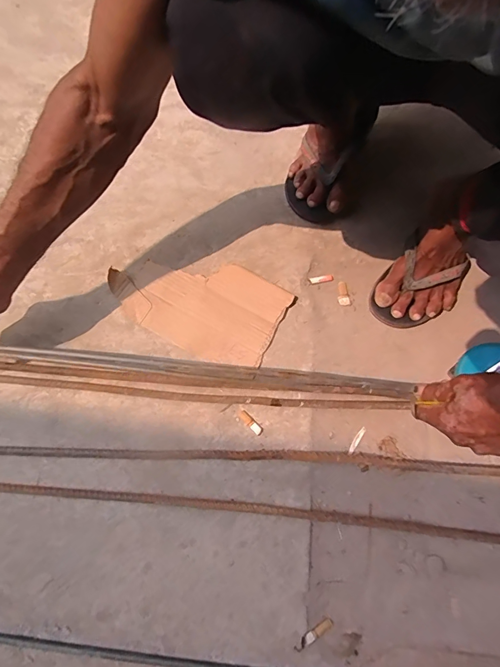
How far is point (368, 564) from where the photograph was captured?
52.7 cm

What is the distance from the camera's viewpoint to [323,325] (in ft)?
1.958

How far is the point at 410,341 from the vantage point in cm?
59.7

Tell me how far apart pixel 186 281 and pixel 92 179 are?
21.5 cm

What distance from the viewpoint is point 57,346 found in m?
0.579

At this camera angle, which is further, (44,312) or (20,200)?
(44,312)

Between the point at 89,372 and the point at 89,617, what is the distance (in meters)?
0.314

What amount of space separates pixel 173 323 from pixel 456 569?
20.38 inches

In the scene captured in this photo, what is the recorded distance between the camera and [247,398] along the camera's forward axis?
54.6 cm

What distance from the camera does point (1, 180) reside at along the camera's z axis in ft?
2.210

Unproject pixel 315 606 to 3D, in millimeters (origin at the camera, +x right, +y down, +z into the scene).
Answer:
(87, 358, 506)

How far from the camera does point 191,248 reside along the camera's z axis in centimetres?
65.8

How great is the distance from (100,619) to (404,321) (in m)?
0.580

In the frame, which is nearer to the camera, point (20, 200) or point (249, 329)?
point (20, 200)

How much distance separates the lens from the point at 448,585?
50.8 cm

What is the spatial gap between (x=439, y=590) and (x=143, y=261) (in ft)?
2.072

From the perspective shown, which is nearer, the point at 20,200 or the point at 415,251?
the point at 20,200

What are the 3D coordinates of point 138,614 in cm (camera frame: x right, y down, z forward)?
(-14.2, 35.9, 49.1)

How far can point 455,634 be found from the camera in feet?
1.612

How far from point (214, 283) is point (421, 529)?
1.488 ft

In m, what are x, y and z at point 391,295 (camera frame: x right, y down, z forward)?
(0.214, -0.057, 0.581)
